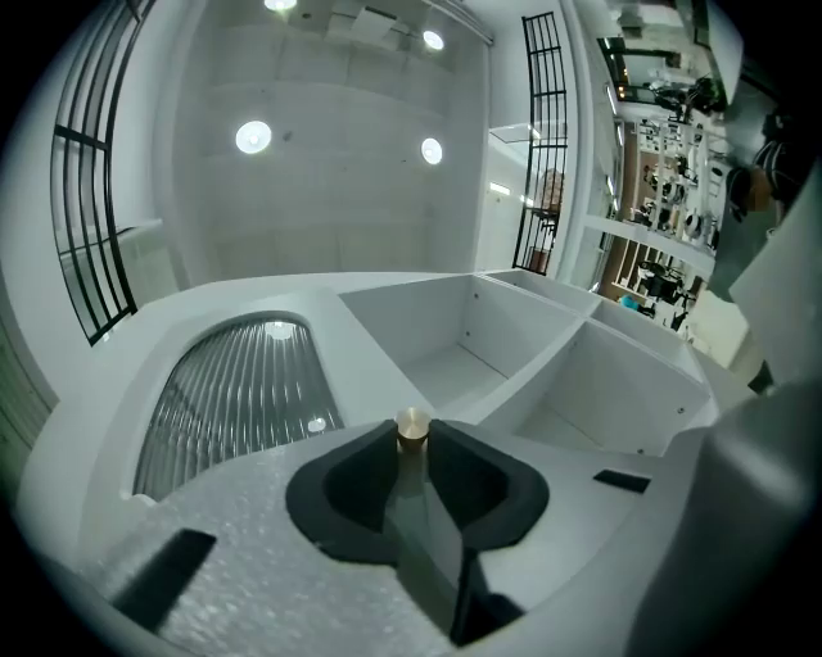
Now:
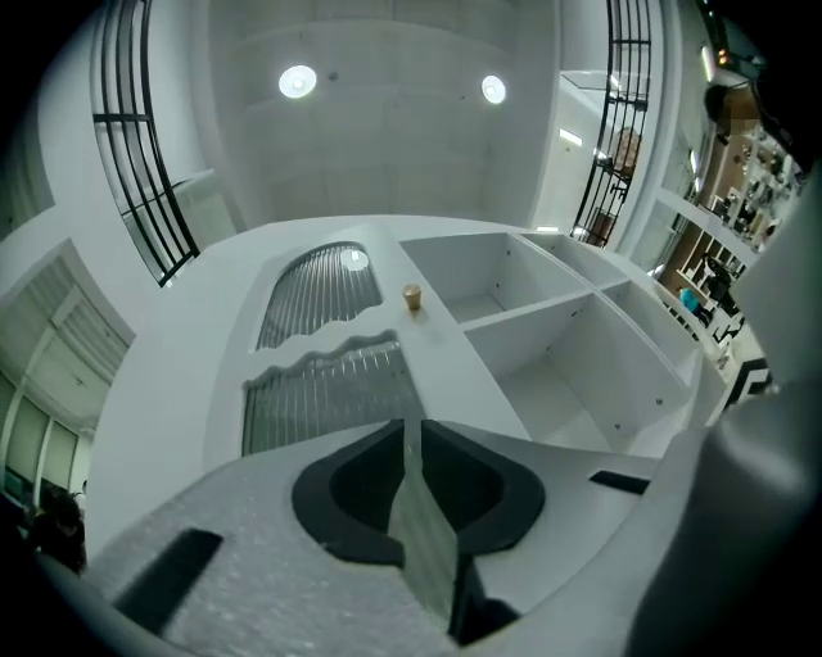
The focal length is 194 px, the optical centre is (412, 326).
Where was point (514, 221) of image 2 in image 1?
[460, 270]
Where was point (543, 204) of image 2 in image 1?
[482, 253]
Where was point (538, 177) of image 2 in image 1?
[475, 229]
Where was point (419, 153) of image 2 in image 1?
[365, 214]
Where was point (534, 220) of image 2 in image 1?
[476, 268]
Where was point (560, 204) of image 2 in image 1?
[496, 251]
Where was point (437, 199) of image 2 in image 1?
[384, 258]
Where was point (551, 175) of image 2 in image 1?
[486, 225]
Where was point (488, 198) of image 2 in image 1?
[431, 253]
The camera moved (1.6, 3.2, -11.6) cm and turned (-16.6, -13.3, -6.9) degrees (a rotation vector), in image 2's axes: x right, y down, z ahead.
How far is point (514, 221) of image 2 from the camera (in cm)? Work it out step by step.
Same point in image 1: (460, 270)
Lens distortion: too large to triangulate
Depth by eye ≈ 415.3 cm
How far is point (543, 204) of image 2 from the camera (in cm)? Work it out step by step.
Same point in image 1: (482, 253)
Lens distortion: too large to triangulate
Depth by eye ≈ 366.3 cm
